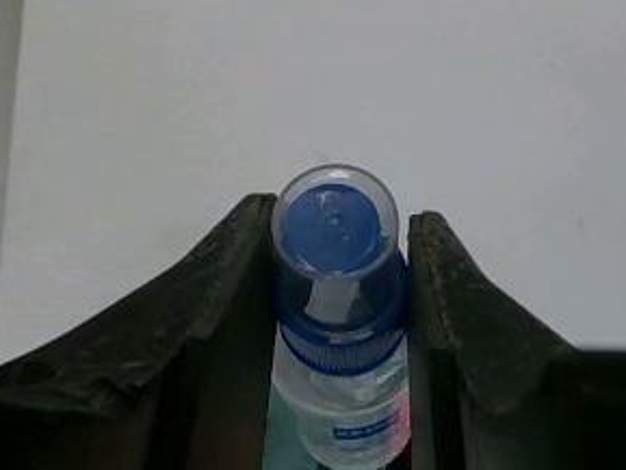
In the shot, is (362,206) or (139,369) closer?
(139,369)

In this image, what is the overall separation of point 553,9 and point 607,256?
0.161 m

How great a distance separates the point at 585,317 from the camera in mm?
460

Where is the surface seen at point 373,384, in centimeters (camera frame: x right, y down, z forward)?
(1.1, 2.6, 15.6)

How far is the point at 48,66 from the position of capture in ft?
1.422

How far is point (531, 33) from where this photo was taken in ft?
1.667

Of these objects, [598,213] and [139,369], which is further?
[598,213]

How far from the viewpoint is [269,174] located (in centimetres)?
44.3

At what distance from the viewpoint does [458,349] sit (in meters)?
0.085

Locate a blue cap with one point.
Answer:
[334,308]

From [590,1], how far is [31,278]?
373mm

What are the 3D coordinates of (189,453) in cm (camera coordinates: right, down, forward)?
(-1.1, 2.0, 8.3)

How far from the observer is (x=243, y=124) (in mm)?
448

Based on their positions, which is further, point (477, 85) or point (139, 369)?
point (477, 85)

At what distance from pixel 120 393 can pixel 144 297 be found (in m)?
0.033

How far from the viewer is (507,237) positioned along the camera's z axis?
46.4 cm

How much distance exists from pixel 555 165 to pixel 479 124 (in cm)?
5.1

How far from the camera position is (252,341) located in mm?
119
